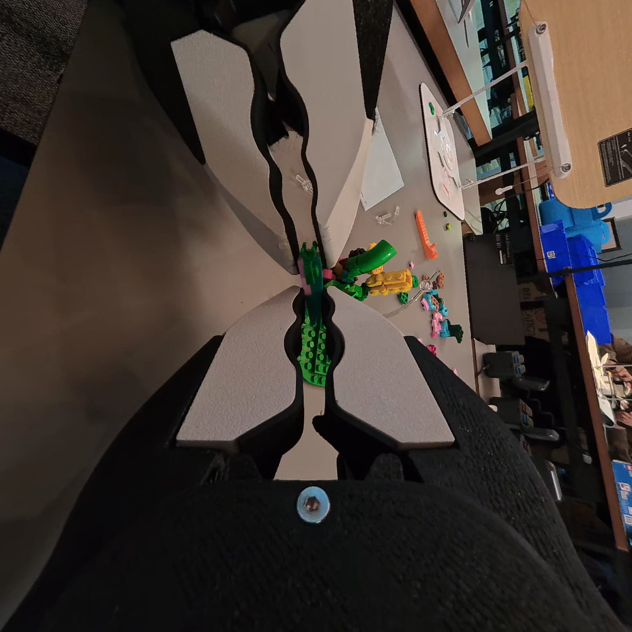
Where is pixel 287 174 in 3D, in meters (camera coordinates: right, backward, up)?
(-0.023, -0.219, 0.113)

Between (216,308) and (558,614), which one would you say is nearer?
(558,614)

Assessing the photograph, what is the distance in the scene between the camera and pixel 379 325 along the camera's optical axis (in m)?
0.101

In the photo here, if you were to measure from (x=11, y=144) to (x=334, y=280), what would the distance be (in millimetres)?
336

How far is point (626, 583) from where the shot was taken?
2.584 meters

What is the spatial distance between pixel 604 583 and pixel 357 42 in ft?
14.529

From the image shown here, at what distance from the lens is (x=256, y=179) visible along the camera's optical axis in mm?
105

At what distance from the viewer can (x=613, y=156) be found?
16.45 inches

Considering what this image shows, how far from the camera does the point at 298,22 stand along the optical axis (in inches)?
3.61

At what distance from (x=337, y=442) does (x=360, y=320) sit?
0.143 ft

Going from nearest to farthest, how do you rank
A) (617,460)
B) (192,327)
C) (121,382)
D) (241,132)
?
(241,132)
(121,382)
(192,327)
(617,460)

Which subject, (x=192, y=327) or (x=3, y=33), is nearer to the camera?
(x=192, y=327)

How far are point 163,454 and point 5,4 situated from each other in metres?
1.167

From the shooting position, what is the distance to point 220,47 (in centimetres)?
9.5

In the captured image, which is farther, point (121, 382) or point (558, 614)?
point (121, 382)

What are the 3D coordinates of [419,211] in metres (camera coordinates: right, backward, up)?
(0.147, -0.399, 0.151)

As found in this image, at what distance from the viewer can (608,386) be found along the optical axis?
1.542 meters

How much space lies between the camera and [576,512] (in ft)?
9.111

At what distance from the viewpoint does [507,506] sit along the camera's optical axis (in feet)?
0.178

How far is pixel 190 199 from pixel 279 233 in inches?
3.28

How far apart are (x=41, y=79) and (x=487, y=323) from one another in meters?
1.186

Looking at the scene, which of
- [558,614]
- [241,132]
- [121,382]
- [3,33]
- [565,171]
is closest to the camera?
[558,614]

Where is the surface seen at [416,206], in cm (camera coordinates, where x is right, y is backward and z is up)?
(14.7, -40.9, 16.2)
